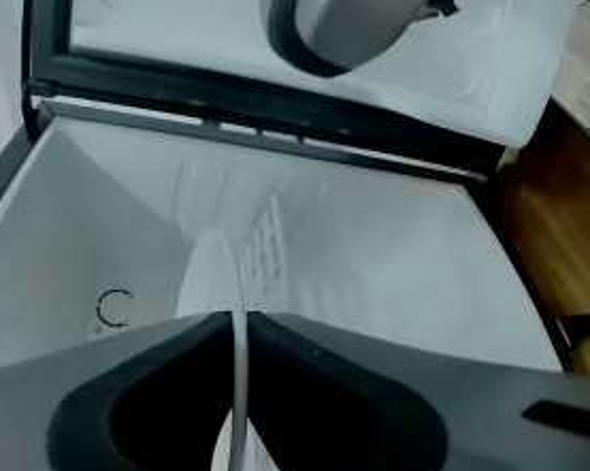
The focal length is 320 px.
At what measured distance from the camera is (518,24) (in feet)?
0.866

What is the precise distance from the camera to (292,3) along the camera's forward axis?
68 mm

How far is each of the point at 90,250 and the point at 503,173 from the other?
1.682 ft

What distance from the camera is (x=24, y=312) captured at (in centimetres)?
19.5

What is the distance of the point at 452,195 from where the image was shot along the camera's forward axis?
377 mm

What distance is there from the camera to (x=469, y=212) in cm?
36.6

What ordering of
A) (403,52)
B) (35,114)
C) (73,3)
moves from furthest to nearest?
(403,52), (35,114), (73,3)

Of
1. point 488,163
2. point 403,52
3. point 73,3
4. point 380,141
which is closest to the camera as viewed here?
point 73,3

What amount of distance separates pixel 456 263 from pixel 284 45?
360 millimetres

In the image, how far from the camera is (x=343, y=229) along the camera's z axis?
1.236 feet

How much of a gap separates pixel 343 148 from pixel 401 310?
240 millimetres

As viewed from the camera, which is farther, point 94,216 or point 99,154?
point 94,216

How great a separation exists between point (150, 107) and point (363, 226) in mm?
267

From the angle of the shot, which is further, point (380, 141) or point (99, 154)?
point (380, 141)

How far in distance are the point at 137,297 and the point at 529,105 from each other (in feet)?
1.673

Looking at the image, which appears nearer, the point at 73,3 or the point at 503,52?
the point at 73,3

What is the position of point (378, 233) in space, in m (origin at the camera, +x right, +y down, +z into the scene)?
(0.100, -0.001, 0.396)

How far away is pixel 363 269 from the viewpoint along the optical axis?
437 mm

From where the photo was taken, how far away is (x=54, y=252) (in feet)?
0.790

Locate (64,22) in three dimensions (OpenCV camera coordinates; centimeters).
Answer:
(-15.9, -14.5, 15.5)

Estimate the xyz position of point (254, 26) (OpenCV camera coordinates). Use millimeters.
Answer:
(-26, -153, 204)

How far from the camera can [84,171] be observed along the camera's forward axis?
248 millimetres

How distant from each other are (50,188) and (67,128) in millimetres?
53
